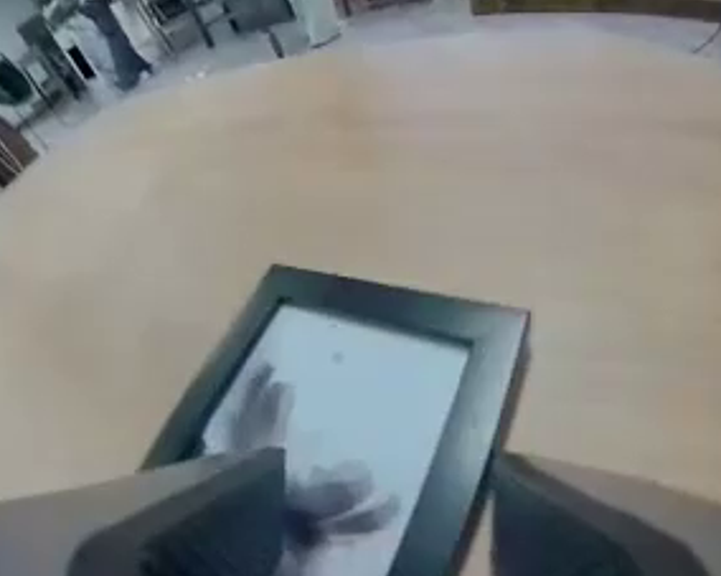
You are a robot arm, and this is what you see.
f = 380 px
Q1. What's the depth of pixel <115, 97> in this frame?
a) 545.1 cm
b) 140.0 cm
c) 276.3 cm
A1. c)

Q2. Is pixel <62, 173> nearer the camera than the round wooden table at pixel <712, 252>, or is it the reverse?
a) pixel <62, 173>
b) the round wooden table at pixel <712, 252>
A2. b)

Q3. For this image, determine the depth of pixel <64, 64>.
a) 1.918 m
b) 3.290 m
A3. b)

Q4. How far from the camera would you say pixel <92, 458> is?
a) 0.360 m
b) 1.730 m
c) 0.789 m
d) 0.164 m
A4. d)

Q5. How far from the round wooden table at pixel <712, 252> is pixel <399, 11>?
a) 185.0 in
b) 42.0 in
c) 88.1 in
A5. c)

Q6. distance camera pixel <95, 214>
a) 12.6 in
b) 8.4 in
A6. a)

